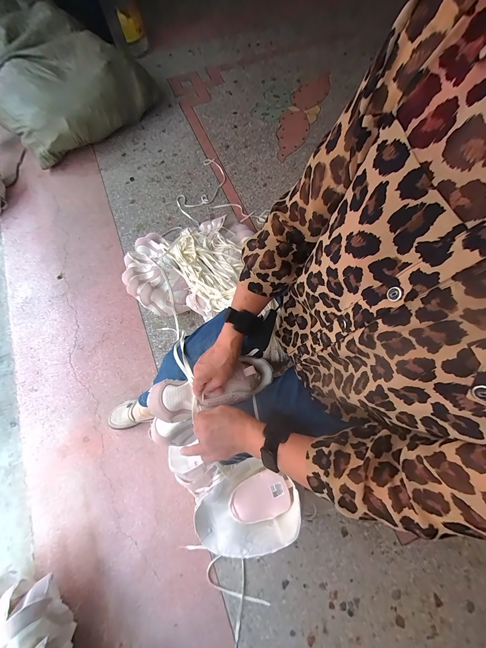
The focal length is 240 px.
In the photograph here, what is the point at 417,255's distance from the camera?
0.617 ft

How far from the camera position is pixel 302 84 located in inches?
71.59

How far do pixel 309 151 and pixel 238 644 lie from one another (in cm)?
211.1

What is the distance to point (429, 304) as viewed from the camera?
0.191 meters

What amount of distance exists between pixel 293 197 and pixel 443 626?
1.191 m

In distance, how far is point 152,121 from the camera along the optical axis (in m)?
1.668

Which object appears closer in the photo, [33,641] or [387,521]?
[387,521]

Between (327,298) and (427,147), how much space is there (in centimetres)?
15.2

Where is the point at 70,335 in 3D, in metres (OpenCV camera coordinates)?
(-0.754, 0.048, 1.065)

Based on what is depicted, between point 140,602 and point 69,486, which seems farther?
point 69,486

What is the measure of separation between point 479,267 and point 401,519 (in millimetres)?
237

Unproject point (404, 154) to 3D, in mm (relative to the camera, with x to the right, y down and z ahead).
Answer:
(120, -126, 181)

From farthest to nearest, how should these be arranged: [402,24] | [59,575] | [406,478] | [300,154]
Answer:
[300,154] → [59,575] → [406,478] → [402,24]

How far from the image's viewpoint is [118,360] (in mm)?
977

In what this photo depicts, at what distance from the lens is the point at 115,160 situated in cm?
160.5

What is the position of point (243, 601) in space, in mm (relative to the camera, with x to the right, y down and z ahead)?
(3, 816, 717)

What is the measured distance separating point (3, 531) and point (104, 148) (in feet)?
7.155

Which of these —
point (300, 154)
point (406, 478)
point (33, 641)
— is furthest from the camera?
point (300, 154)

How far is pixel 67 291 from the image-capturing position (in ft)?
3.780

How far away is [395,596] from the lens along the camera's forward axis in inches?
28.10

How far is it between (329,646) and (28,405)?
128.2cm

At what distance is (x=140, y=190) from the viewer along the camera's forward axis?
1388 mm

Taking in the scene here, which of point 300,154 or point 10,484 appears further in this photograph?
point 300,154
